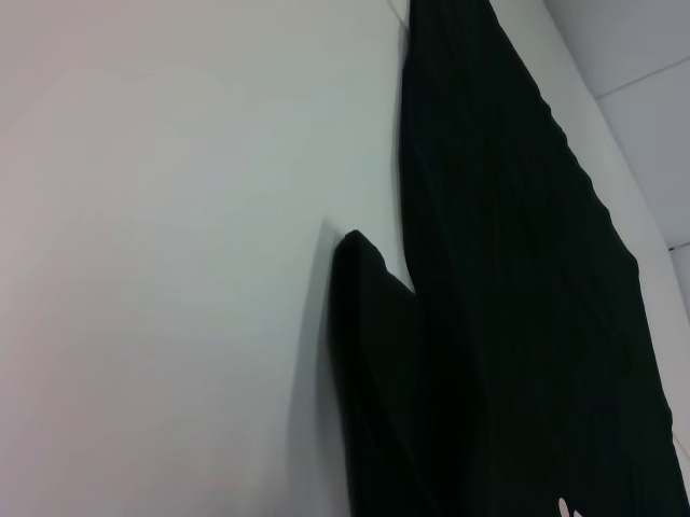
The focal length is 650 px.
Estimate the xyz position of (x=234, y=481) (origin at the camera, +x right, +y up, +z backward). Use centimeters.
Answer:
(-2.7, -5.6, -17.0)

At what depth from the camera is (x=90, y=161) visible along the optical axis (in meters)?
0.165

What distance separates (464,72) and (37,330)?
1.253ft

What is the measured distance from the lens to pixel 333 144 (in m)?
0.279

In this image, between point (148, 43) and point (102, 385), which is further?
point (148, 43)

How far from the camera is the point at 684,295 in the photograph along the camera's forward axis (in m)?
1.218

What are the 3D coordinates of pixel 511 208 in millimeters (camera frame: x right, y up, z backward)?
(122, 38, -461)

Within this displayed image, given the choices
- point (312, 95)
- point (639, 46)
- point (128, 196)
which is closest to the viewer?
point (128, 196)

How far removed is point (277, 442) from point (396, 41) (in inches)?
10.83

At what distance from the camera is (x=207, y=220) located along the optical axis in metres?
0.195

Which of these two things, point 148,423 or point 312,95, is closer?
point 148,423

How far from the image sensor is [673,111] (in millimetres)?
1064

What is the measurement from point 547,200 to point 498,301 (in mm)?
206

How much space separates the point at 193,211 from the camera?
0.191 m

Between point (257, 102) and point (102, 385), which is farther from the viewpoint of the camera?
point (257, 102)

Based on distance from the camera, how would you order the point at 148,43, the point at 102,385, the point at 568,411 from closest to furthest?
the point at 102,385 → the point at 148,43 → the point at 568,411

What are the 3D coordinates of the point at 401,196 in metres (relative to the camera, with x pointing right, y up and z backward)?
(0.031, 0.033, -0.322)

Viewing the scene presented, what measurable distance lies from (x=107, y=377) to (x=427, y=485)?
138 millimetres

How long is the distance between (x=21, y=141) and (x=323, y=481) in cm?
12.6

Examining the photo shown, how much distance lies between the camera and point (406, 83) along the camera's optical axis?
37.2cm

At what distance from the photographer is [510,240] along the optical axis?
1.429 feet

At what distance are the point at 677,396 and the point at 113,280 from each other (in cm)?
82.4

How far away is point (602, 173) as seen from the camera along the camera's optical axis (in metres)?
0.884
